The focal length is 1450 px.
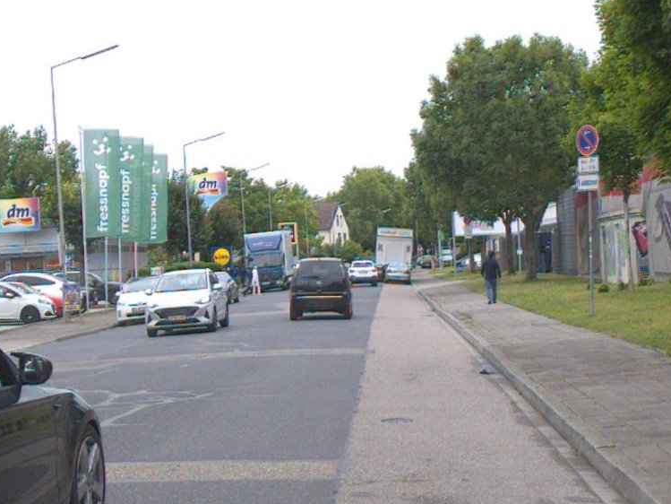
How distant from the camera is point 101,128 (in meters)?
55.8

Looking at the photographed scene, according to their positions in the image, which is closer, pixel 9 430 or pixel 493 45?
pixel 9 430

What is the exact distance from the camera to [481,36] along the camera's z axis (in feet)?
211

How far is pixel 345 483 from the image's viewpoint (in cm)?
990

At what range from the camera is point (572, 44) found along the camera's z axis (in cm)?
6437

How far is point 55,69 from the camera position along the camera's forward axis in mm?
49338

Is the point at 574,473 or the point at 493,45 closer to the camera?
the point at 574,473

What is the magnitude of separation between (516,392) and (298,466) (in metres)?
6.94

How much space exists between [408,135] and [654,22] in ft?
153

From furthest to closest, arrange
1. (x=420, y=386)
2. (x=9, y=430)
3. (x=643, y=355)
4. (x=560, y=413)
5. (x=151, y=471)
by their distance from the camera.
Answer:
(x=643, y=355), (x=420, y=386), (x=560, y=413), (x=151, y=471), (x=9, y=430)

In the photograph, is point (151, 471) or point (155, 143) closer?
point (151, 471)

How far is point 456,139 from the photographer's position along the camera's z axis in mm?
61741

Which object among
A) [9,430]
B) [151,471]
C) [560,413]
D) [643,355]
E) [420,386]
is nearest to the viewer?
[9,430]

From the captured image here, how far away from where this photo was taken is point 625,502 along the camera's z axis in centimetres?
943

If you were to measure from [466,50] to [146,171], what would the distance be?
15.1m

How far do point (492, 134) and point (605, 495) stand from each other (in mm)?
51683

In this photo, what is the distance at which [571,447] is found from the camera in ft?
39.8

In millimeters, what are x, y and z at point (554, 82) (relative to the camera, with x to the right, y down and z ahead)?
(9218, -6797, 60882)

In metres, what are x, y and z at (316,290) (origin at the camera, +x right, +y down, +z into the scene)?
(-0.49, 0.97, 38.50)

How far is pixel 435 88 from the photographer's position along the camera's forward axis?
6373cm

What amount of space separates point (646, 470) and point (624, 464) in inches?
17.1

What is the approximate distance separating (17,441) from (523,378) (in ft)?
37.8

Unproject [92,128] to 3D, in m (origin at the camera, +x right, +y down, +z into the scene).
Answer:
(-9.38, -4.54, 55.63)
